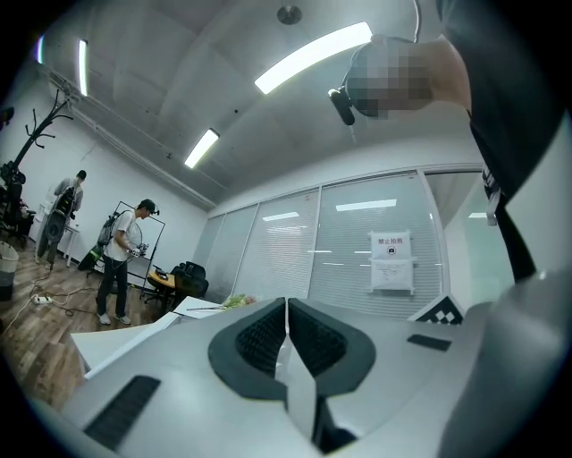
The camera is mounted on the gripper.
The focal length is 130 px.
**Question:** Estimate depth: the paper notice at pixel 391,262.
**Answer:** 0.93 m

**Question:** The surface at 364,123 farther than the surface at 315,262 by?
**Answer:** 0.35 m

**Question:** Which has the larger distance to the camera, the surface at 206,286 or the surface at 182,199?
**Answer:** the surface at 182,199

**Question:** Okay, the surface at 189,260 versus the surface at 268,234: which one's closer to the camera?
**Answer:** the surface at 268,234

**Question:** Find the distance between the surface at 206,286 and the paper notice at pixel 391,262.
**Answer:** 2.15 m

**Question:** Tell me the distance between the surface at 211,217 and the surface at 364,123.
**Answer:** 4.28 m

